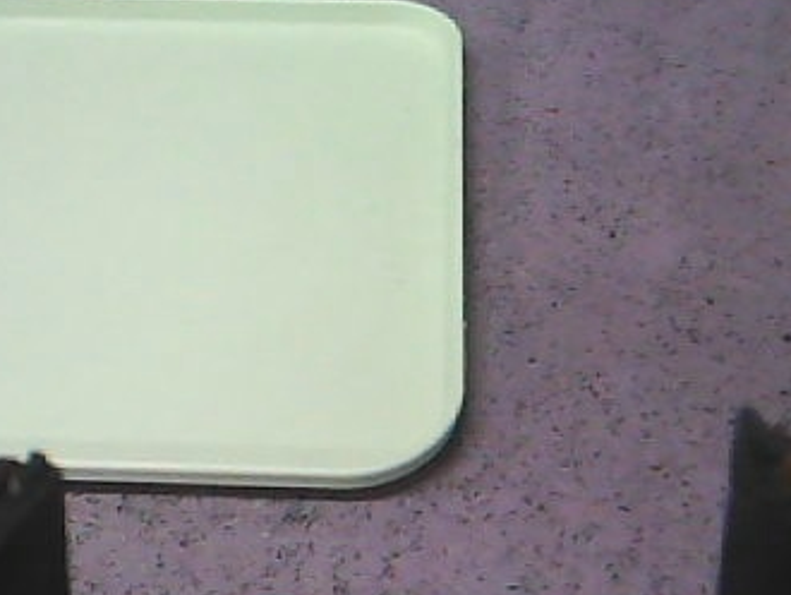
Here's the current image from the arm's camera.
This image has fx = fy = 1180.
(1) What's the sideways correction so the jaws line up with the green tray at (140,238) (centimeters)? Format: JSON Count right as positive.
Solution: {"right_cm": -8.5}
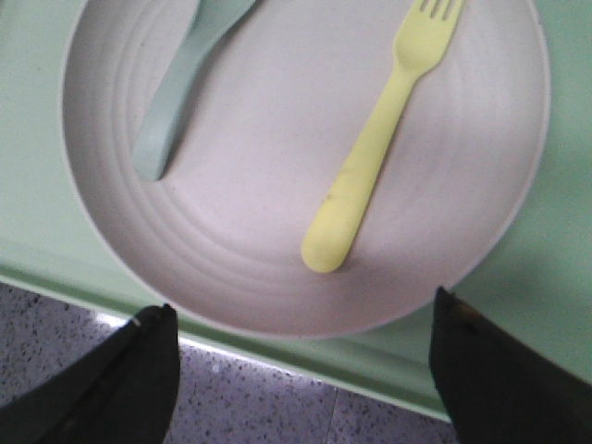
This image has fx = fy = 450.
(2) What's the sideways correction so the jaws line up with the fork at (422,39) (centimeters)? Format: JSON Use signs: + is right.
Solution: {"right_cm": 6.2}
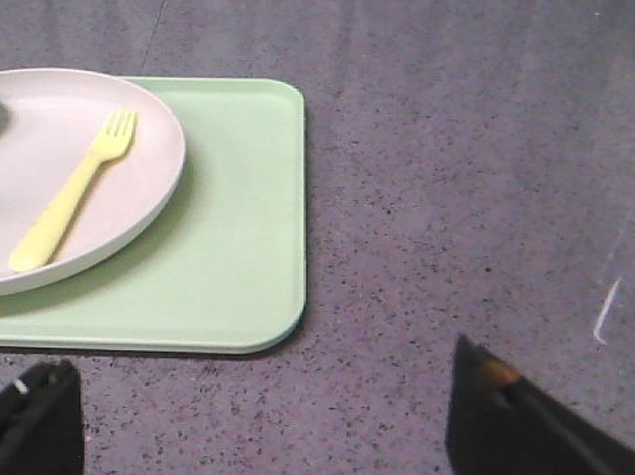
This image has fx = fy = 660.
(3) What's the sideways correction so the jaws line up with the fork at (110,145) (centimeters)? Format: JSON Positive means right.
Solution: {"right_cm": -10.4}
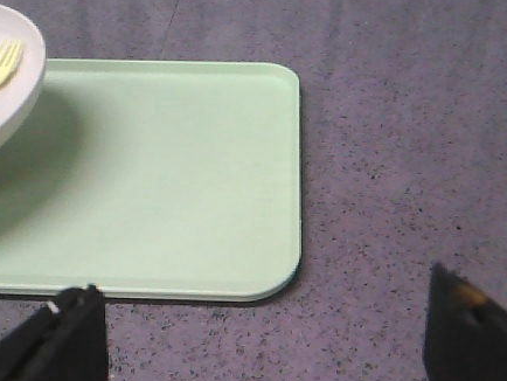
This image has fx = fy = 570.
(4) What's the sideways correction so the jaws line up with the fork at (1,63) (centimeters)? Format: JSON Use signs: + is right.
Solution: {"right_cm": -19.4}
